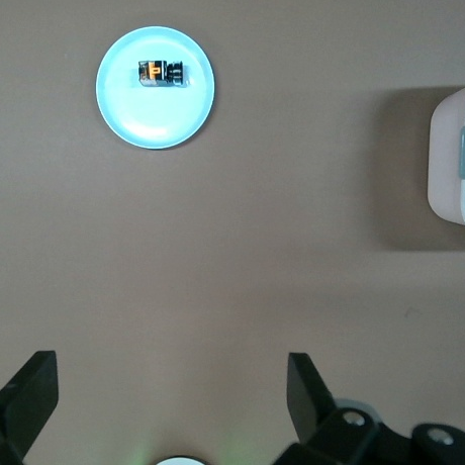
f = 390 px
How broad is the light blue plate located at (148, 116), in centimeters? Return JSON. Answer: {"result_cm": 18.3}
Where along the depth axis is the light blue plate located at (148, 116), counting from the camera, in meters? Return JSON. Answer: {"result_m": 0.624}
